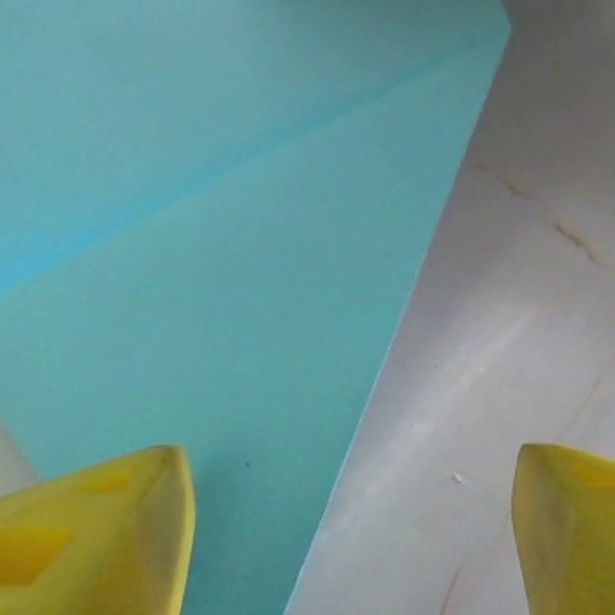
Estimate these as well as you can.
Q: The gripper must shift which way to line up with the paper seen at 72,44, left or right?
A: Left
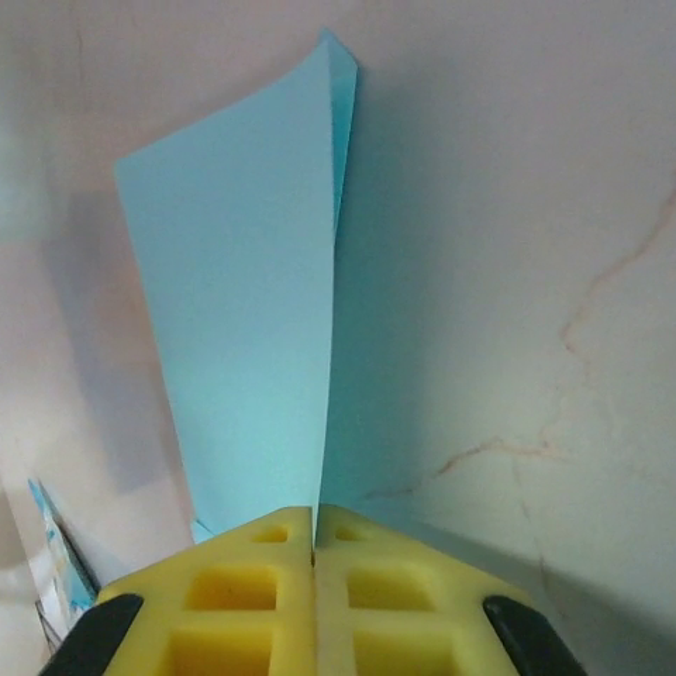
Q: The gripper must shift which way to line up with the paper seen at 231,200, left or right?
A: Left
